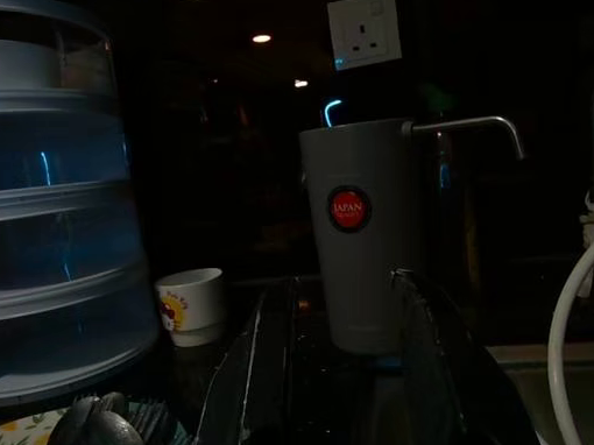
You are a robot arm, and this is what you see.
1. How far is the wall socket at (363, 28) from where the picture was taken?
Measured from the camera, the wall socket at (363, 28) is 22.3 inches away.
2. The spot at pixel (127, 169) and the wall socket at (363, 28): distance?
Taking depth into account, the spot at pixel (127, 169) and the wall socket at (363, 28) are 13.7 inches apart.
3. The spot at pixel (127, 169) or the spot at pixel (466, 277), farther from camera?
Of the spot at pixel (127, 169) and the spot at pixel (466, 277), the one with the larger depth is the spot at pixel (127, 169).
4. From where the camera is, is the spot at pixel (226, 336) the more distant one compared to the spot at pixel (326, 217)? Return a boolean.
True
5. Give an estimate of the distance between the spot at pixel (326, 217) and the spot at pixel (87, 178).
In the real scene, the spot at pixel (326, 217) and the spot at pixel (87, 178) are separated by 11.5 inches, point to point.
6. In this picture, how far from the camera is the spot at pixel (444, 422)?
The camera's distance to the spot at pixel (444, 422) comes out to 2.7 inches.
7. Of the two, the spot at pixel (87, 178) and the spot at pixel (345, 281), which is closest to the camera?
Of the spot at pixel (87, 178) and the spot at pixel (345, 281), the lower depth value goes to the spot at pixel (345, 281).
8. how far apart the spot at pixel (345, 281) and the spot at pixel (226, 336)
Measured point to point, the spot at pixel (345, 281) and the spot at pixel (226, 336) are 8.5 inches apart.
